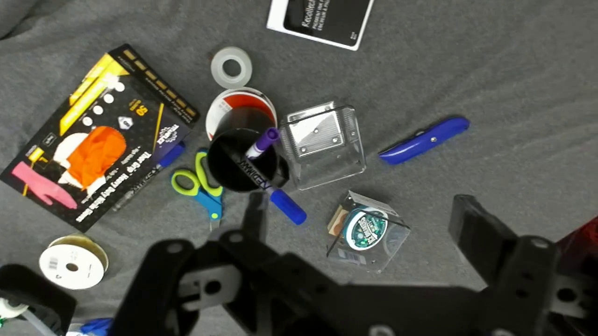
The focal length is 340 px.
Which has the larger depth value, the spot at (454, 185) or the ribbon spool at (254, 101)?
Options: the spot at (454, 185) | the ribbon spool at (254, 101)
the spot at (454, 185)
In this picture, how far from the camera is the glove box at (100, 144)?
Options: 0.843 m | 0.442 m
0.442 m
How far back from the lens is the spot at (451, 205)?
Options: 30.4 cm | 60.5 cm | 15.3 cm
60.5 cm
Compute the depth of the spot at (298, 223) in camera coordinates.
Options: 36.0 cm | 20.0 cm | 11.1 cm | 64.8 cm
36.0 cm
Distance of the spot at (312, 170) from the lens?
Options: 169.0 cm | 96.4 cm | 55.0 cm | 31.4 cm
55.0 cm
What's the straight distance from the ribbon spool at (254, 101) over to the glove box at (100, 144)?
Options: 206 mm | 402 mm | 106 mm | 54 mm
206 mm
